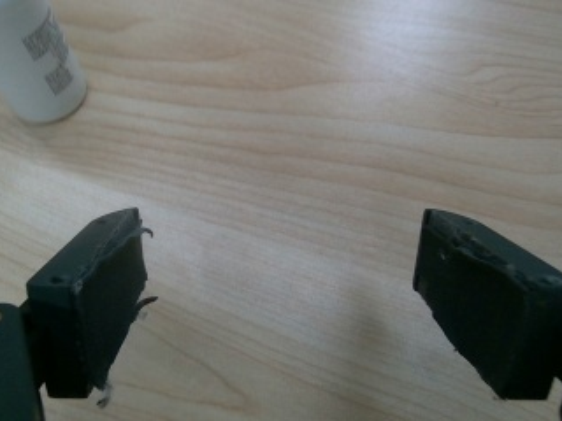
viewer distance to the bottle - 11 centimeters
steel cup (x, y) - not visible
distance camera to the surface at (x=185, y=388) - 10 centimeters
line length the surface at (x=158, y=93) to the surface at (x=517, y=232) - 14 centimeters
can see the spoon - no
